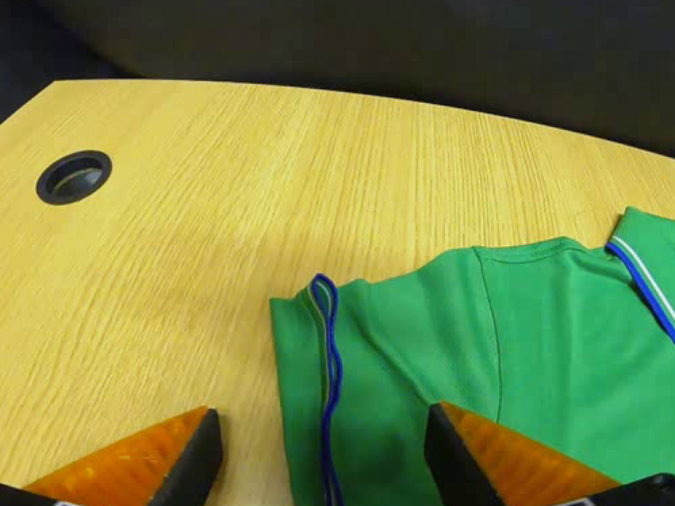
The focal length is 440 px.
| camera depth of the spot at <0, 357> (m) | 0.155 |
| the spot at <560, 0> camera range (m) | 0.215 |
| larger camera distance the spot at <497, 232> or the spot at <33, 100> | spot at <33, 100> |
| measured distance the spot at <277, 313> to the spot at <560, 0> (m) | 0.284 |
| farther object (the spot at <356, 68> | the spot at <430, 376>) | spot at <356, 68> |
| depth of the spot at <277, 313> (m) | 0.184 |
